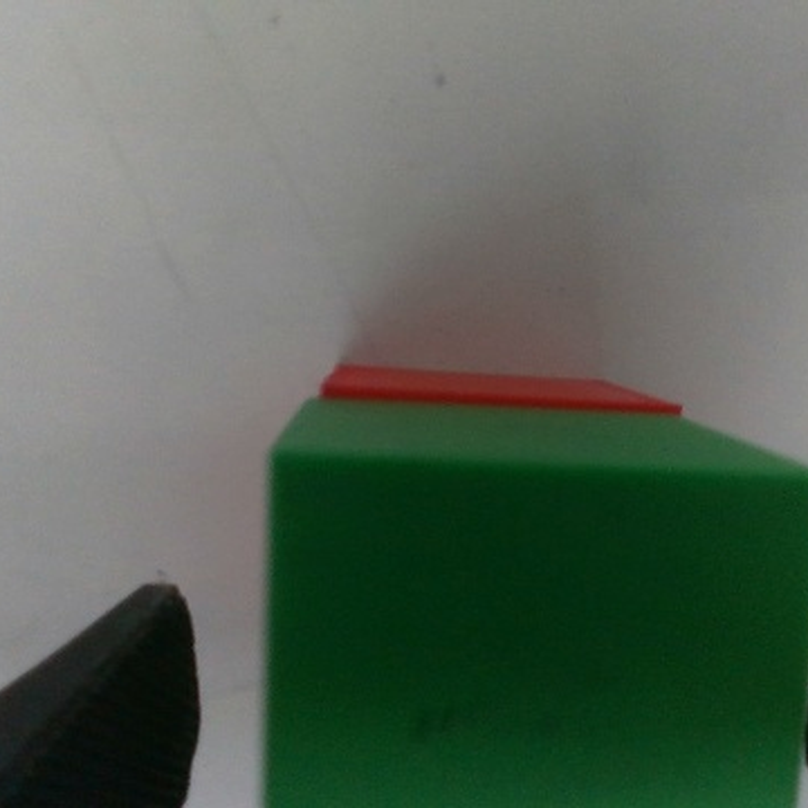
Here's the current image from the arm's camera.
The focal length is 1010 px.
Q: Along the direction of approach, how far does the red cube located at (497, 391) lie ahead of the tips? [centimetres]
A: The along-axis distance from the fingertips to the red cube located at (497, 391) works out to 5.8cm.
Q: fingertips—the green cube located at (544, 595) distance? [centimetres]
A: The Euclidean distance from the gripper fingertips to the green cube located at (544, 595) is 2.2cm.
